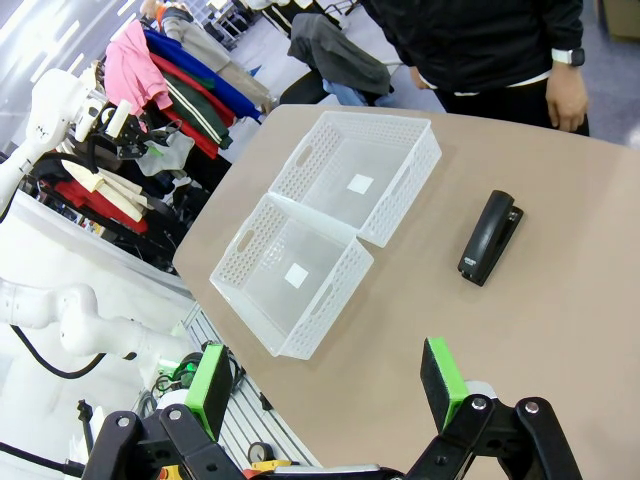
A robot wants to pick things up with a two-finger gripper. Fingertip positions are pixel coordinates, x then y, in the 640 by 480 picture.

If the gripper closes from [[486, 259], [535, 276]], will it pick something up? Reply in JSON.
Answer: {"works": false, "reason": "finger_hits_object"}

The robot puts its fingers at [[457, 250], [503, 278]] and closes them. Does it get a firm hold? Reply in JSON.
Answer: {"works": true}

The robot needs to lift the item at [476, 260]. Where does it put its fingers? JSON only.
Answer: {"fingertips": [[469, 227], [513, 251]]}

